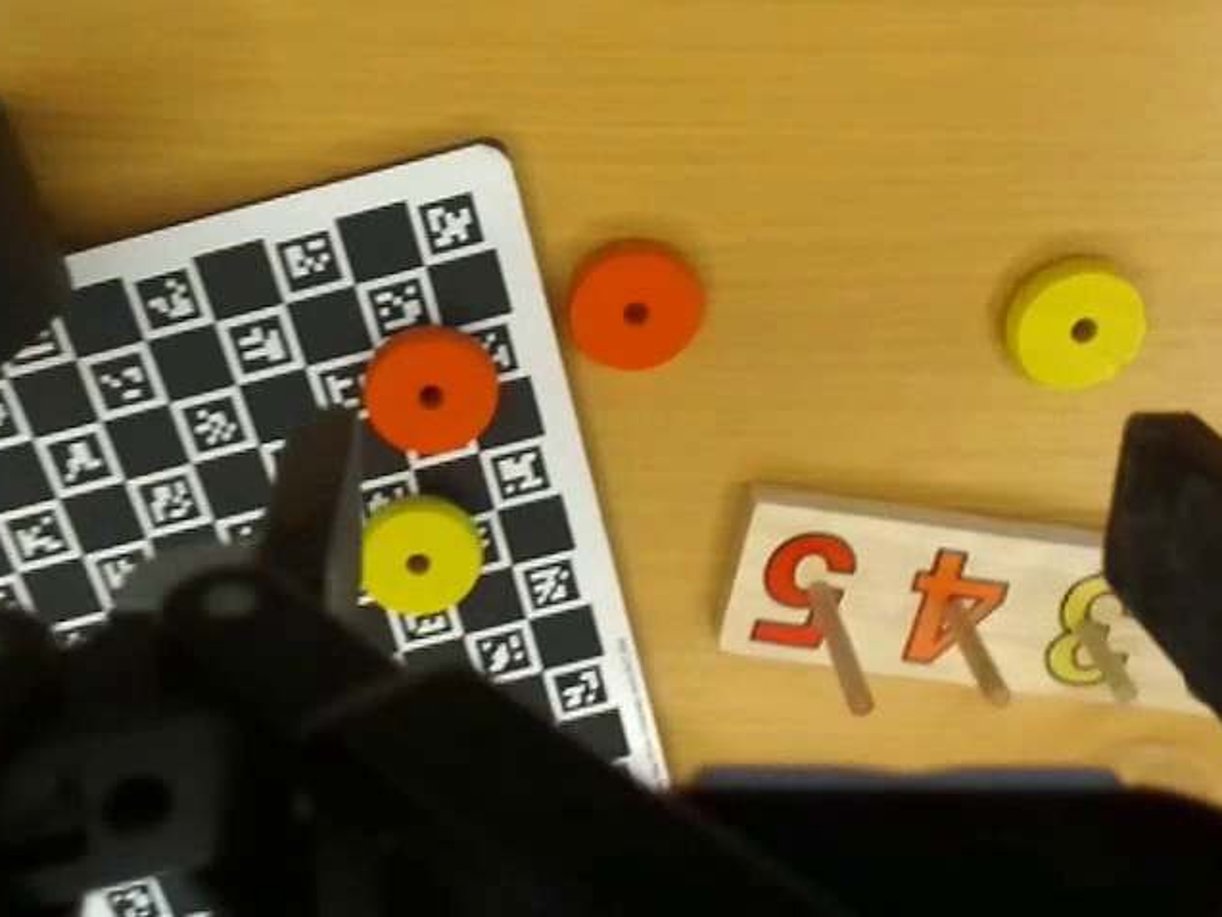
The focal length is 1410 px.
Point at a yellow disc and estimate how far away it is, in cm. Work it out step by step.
Position in the image: (1079, 307)
Edge pixels: (1025, 373), (1121, 276)
Size in pixels = √((1121 - 1025)² + (373 - 276)²) = 136 px
True size ≈ 3.7 cm
Depth = focal length × true size / size in pixels = 1410 × 3.7 / 136 = 38.4 cm
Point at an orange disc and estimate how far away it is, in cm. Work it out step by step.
Position in the image: (432, 388)
Edge pixels: (363, 390), (499, 390)
Size in pixels = 499 - 363 = 136 px
True size ≈ 3.8 cm
Depth = focal length × true size / size in pixels = 1410 × 3.8 / 136 = 39.4 cm
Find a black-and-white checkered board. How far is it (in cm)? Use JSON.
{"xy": [91, 465], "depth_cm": 40.4}
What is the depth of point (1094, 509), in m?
0.42
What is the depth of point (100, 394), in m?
0.40
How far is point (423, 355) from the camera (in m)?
0.39
